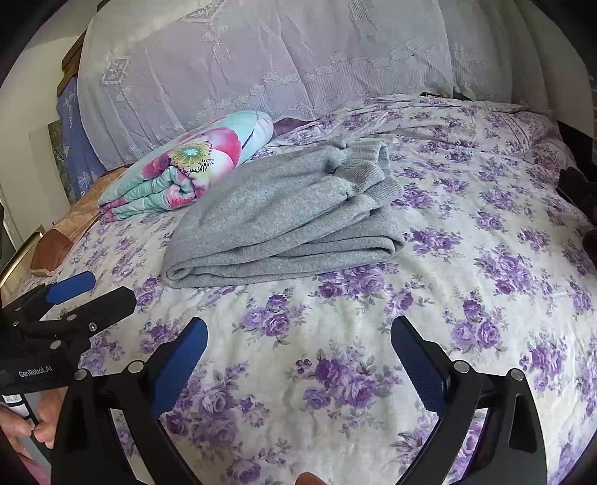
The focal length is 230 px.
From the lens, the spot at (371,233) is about 7.4 inches away.
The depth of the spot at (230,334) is 6.6 inches.
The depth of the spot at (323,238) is 7.6 inches.
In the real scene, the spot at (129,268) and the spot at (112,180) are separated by 24.4 inches, point to point.
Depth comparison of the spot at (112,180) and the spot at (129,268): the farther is the spot at (112,180).
